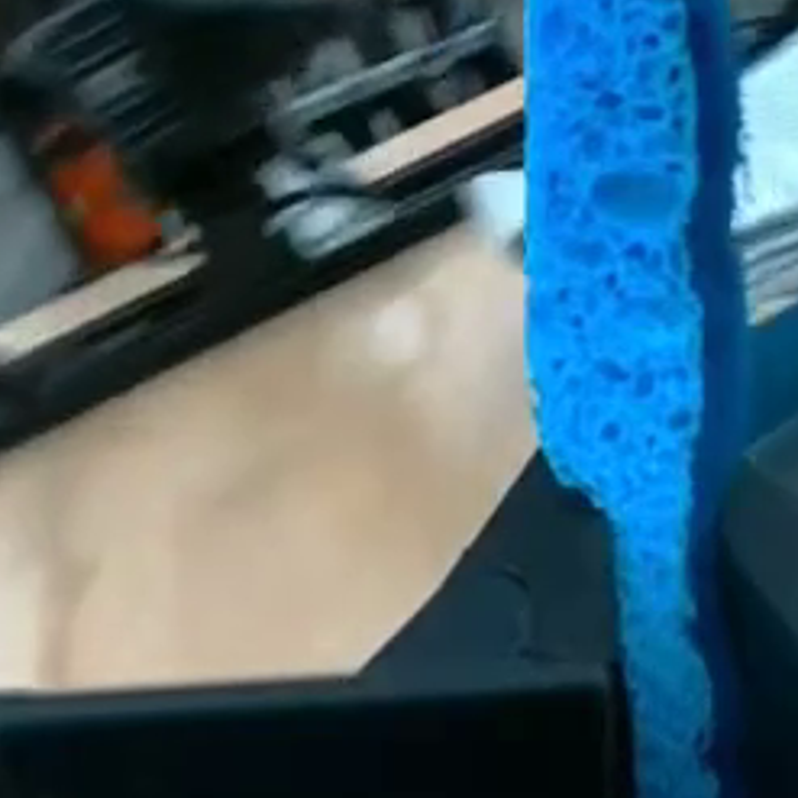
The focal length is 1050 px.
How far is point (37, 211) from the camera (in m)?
2.602
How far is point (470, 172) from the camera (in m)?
0.636
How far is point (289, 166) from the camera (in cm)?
63.9
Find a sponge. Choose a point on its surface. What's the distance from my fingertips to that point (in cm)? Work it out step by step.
Where the fingertips would meet: at (656, 473), depth ≈ 10.9 cm
Sponge: at (631, 63), depth ≈ 8.6 cm
Forward = object depth - fingertip depth = 8.6 - 10.9 = -2.3 cm
Right of the fingertips ≈ -0.4 cm
Down from the fingertips ≈ -3.8 cm
Straight-line distance = √(forward² + right² + down²) = √((-2.3)² + (-0.4)² + (-3.8)²) = 4.5 cm
